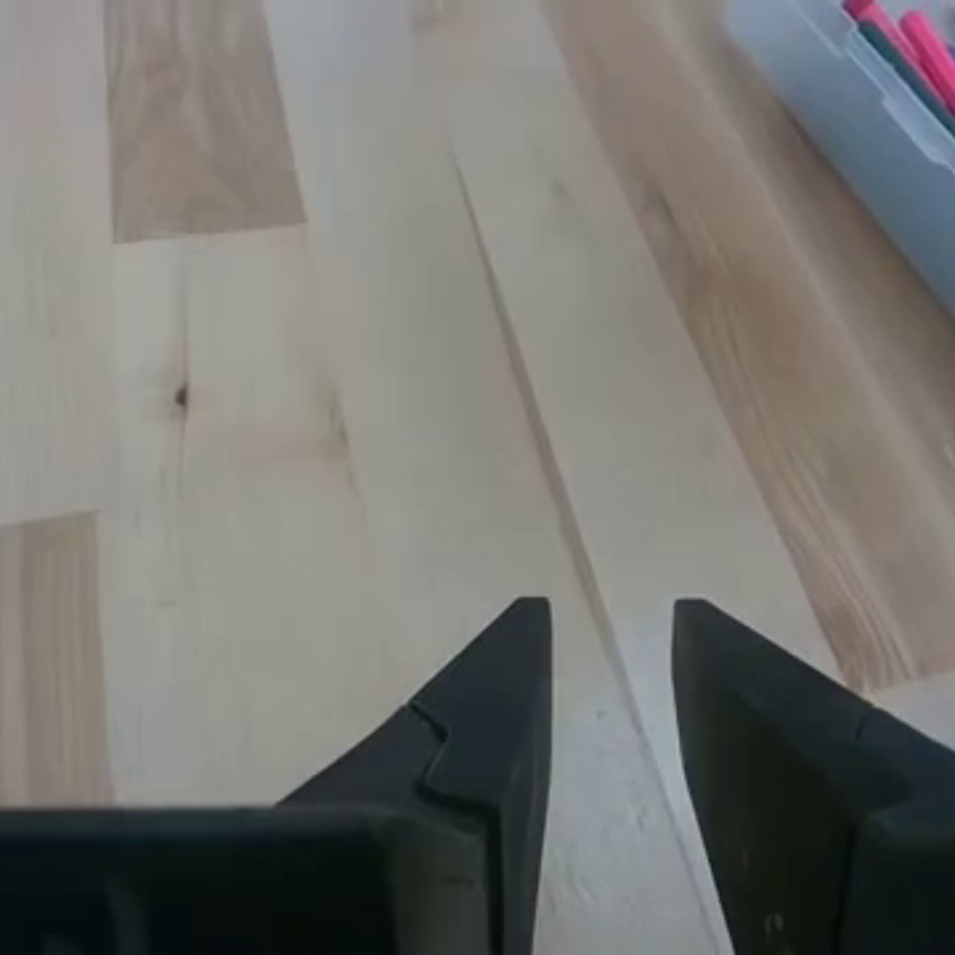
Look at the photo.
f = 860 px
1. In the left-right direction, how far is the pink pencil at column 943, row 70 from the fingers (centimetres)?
Looks like 11.5 cm to the right.
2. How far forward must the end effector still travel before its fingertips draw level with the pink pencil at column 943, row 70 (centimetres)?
About 19.4 cm.
